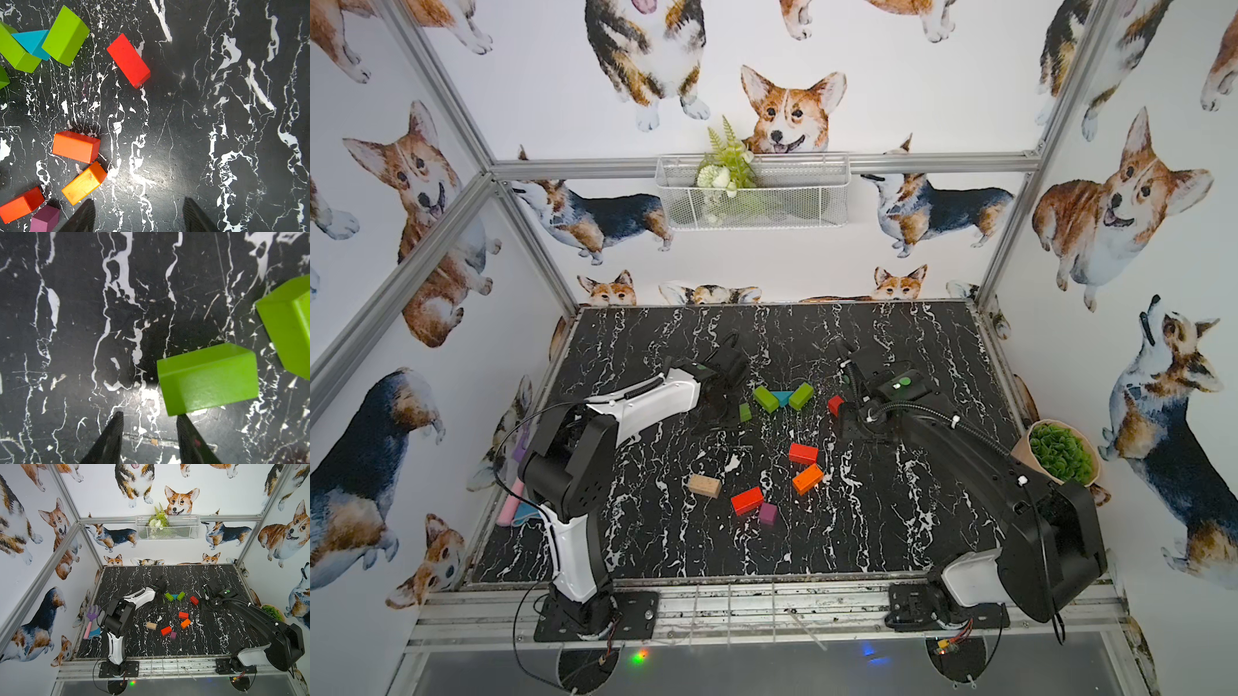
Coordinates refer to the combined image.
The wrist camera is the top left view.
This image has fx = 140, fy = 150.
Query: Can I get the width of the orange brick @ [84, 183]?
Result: Around 3.1 cm
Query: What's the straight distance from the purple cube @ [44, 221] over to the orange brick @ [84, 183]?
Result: Around 9.8 cm
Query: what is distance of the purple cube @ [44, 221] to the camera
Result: Around 22.6 cm
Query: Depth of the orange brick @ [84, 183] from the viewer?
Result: Around 20.8 cm
